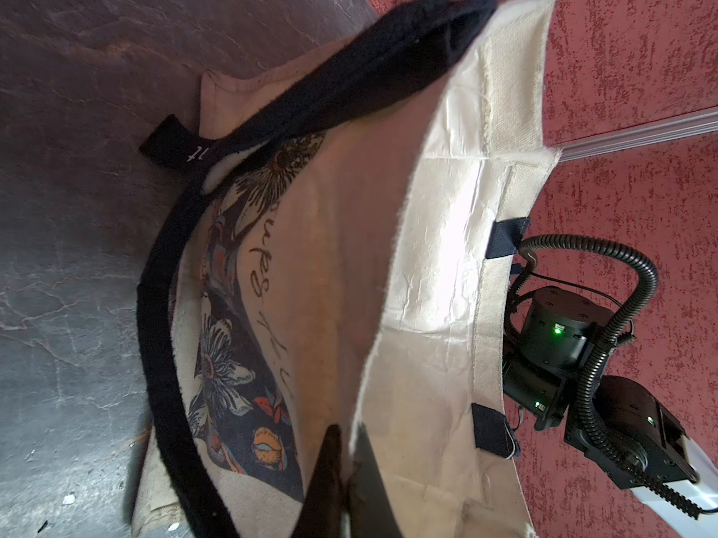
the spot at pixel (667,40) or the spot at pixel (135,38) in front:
the spot at pixel (135,38)
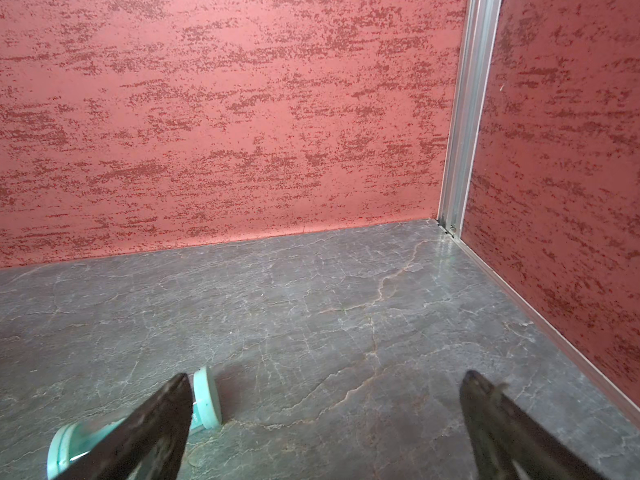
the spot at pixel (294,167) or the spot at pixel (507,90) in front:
the spot at pixel (507,90)
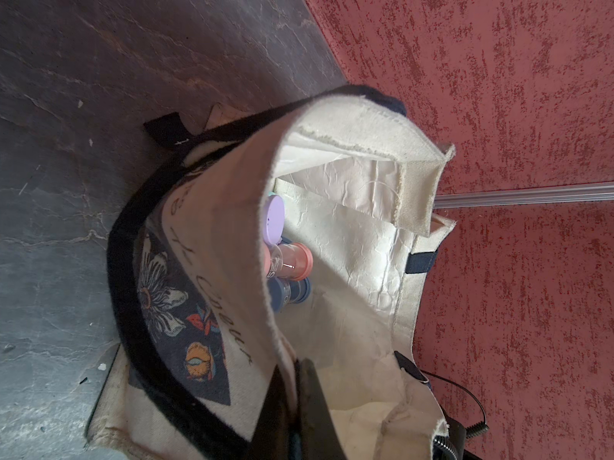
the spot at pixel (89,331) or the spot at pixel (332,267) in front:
the spot at pixel (89,331)
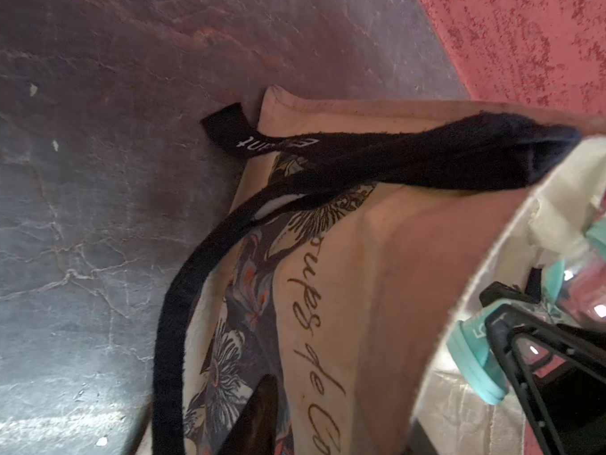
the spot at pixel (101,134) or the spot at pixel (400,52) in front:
the spot at pixel (101,134)
